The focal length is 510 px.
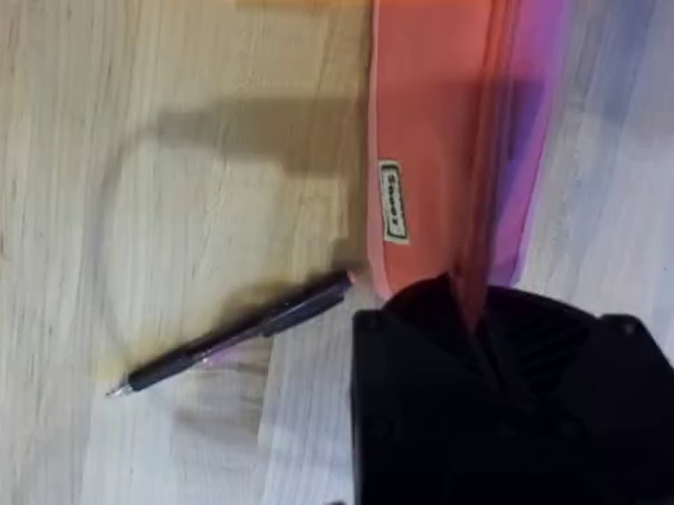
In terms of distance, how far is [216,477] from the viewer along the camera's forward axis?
285 mm

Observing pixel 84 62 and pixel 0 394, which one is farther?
pixel 0 394

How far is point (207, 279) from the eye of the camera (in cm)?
27.2

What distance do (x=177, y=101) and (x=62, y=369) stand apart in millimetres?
155

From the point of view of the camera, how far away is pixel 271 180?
0.873 ft

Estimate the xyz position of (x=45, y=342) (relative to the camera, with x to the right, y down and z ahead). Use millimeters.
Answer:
(-155, 48, 274)

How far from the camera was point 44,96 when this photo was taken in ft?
0.849

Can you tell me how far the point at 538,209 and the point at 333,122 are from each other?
0.117 m

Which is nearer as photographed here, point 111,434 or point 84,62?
point 84,62

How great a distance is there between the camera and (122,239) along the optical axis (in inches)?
10.56

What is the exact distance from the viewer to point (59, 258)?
0.882 ft

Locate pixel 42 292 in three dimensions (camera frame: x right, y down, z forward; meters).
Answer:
(-0.155, 0.021, 0.271)

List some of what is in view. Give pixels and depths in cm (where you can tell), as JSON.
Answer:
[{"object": "thin black pen", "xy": [236, 337], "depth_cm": 27.0}, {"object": "pouch", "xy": [438, 133]}]

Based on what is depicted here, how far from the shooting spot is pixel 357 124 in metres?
0.263

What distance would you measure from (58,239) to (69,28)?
4.14 inches

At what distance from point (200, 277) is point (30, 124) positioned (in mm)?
114

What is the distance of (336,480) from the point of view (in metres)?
0.286
